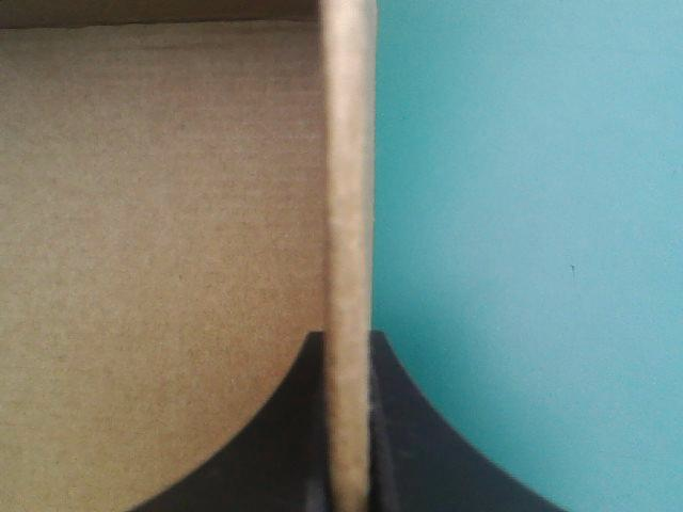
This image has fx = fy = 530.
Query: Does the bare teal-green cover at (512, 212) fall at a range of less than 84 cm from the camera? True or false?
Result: true
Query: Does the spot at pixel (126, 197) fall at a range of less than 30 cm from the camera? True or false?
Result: true
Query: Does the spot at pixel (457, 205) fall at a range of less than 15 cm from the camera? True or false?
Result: false
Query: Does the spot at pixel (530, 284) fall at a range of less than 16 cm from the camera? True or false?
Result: false
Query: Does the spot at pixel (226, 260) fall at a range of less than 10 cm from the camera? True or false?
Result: false
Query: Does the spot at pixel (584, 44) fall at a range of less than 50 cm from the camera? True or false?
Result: true
